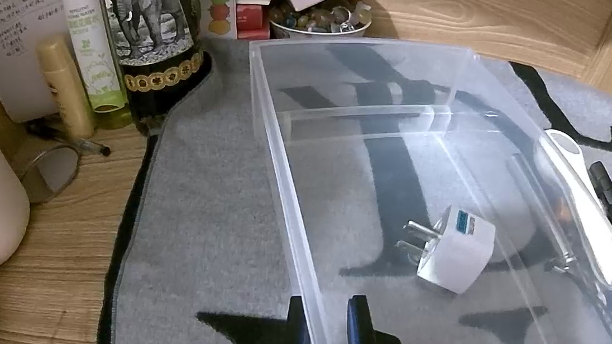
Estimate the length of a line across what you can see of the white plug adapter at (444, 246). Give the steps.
Physical size ≈ 4.5 cm
Edge pixels: (424, 280), (468, 209)
Apparent size = √((468 - 424)² + (280 - 209)²) = 84 px
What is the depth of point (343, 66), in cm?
21.2
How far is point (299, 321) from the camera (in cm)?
9.8
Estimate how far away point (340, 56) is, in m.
0.204
